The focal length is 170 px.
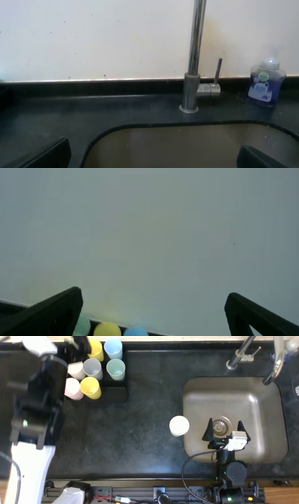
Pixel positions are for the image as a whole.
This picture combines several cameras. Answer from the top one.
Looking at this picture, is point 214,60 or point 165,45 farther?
point 214,60

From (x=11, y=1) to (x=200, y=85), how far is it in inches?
19.71

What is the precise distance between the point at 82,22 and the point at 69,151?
42.6cm

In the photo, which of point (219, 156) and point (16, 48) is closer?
point (219, 156)

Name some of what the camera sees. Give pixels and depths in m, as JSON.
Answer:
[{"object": "faucet", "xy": [195, 56], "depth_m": 0.393}, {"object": "sink", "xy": [160, 146], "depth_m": 0.404}, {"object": "soap bottle", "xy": [267, 84], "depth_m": 0.441}]

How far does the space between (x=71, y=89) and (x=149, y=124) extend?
26.6 cm

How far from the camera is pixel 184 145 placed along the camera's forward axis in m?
0.409

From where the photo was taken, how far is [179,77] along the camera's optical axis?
524mm

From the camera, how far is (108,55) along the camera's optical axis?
489mm

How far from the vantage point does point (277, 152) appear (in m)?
0.385

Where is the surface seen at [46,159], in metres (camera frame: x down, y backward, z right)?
(0.034, -0.076, -0.046)

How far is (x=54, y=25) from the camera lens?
0.452 meters

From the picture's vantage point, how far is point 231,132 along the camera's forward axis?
1.332ft

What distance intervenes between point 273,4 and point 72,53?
1.851ft

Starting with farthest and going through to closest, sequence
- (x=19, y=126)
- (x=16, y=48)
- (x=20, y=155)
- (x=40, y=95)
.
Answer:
(x=40, y=95)
(x=16, y=48)
(x=19, y=126)
(x=20, y=155)

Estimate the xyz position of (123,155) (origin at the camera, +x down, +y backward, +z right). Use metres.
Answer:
(0.162, -0.389, -0.057)

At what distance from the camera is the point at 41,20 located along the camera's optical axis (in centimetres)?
44.6

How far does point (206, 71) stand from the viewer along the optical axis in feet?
1.740
